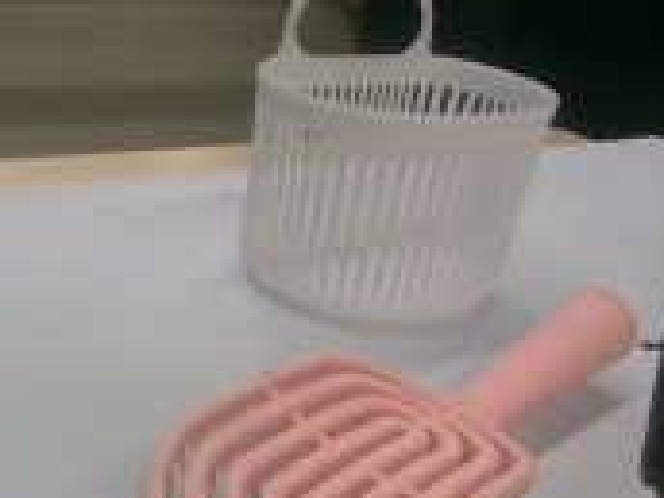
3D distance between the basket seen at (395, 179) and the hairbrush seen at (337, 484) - 148 mm
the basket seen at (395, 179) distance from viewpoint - 332 mm
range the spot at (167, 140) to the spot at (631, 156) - 1256 mm
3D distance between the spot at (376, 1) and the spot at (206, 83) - 446 mm
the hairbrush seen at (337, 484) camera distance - 214 mm
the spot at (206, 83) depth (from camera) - 1799 mm
